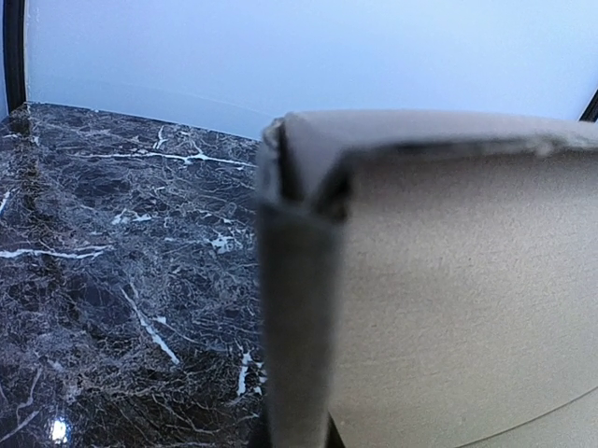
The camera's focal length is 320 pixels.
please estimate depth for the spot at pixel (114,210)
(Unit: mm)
Around 314 millimeters.
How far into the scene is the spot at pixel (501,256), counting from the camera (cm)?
The spot at pixel (501,256) sits about 9 centimeters away.
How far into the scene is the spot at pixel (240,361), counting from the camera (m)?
The depth is 0.25 meters.
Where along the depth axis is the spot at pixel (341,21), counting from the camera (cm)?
Its depth is about 42 centimeters.
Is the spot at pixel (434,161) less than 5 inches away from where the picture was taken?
Yes
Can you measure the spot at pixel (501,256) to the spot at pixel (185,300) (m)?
They're about 0.25 meters apart.
